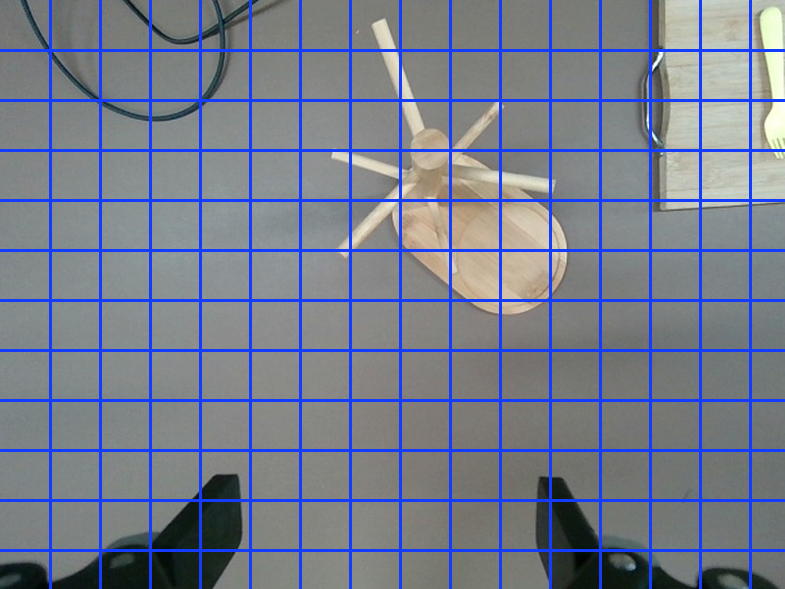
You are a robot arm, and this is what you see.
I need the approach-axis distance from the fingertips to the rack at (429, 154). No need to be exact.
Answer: approximately 15 cm
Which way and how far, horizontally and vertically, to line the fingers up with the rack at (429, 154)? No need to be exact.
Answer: right: 2 cm, up: 15 cm
